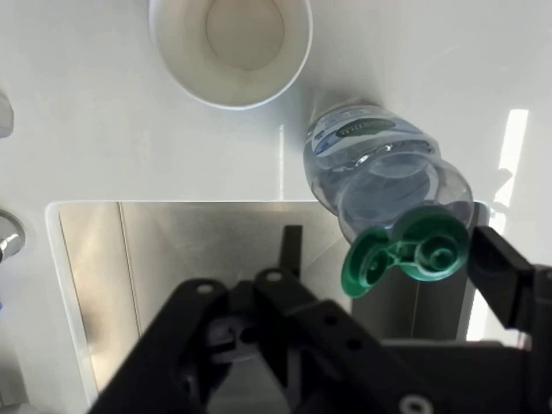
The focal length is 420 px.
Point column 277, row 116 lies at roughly 36 centimeters from the camera.
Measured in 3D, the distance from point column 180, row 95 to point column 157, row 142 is 5 centimeters.
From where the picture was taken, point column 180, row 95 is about 36 centimeters away.
